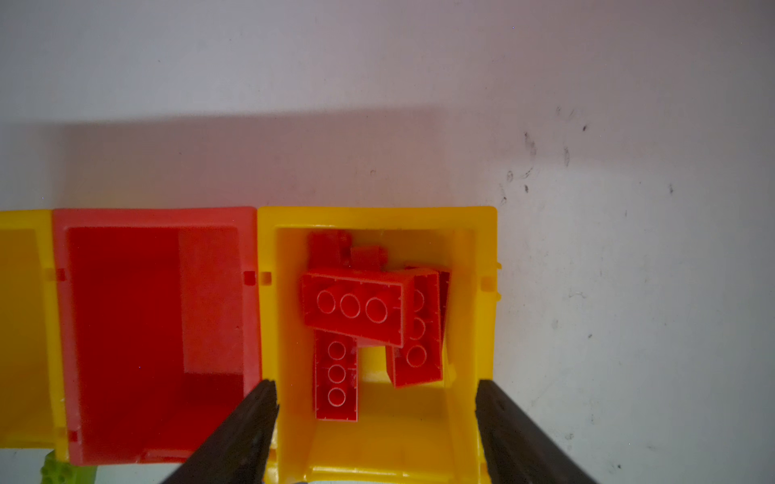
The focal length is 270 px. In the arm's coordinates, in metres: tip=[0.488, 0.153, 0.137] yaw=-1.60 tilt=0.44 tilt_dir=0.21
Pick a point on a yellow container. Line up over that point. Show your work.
Yellow container: at (378, 218)
Where the gripper would land: (380, 339)
Offset right in the image ≈ -0.001 m
Offset up in the image ≈ 0.060 m
Image right, in the arm's axes = (cos(yaw), sin(yaw)) = (cos(-1.60), sin(-1.60)) = (-0.029, -1.000)
Image up, in the arm's axes = (-sin(yaw), cos(yaw)) = (1.000, -0.029)
Move = offset right × image right + offset up × image up = -0.001 × (-0.029, -1.000) + 0.060 × (1.000, -0.029) = (0.060, -0.001) m
New position = tip + move = (0.488, 0.153) + (0.060, -0.001) = (0.548, 0.152) m
Distance to move = √(0.060² + (-0.001)²) = 0.060 m
Lined up already (within 0.02 m)? 0.060 ≥ 0.02, so no
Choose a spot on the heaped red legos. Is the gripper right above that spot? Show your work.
Heaped red legos: at (356, 305)
Where the gripper would land: (380, 339)
Offset right in the image ≈ -0.013 m
Offset up in the image ≈ 0.016 m
Image right, in the arm's axes = (cos(yaw), sin(yaw)) = (cos(-1.60), sin(-1.60)) = (-0.029, -1.000)
Image up, in the arm's axes = (-sin(yaw), cos(yaw)) = (1.000, -0.029)
Move = offset right × image right + offset up × image up = -0.013 × (-0.029, -1.000) + 0.016 × (1.000, -0.029) = (0.016, 0.013) m
New position = tip + move = (0.488, 0.153) + (0.016, 0.013) = (0.504, 0.166) m
Distance to move = √(0.016² + 0.013²) = 0.021 m
Lined up (within 0.02 m)? 0.021 ≥ 0.02, so no
